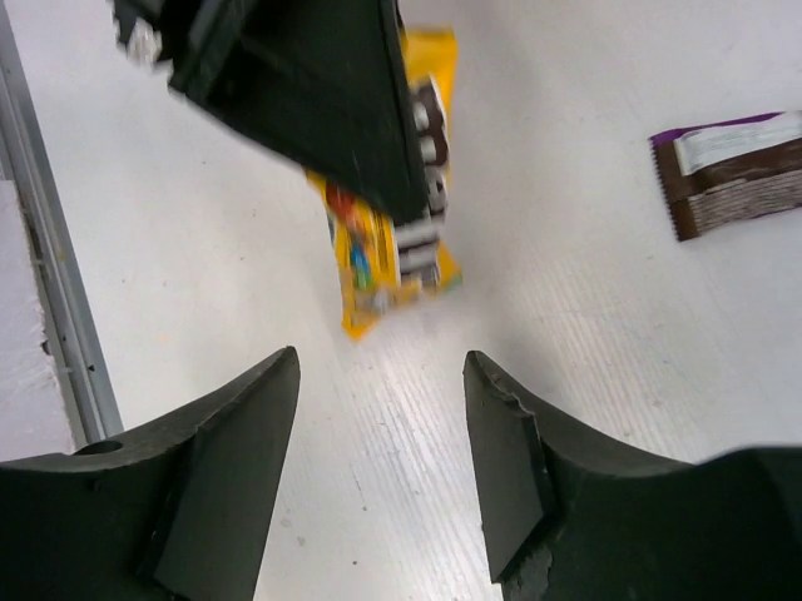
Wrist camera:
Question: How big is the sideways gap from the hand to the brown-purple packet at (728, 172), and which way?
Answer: 17.4 centimetres to the right.

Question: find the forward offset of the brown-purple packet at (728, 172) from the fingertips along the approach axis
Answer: 13.1 centimetres.

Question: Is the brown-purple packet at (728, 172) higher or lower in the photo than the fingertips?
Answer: Higher.

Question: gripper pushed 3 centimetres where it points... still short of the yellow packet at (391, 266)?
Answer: Yes.

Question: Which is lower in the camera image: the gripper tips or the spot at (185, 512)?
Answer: The spot at (185, 512).

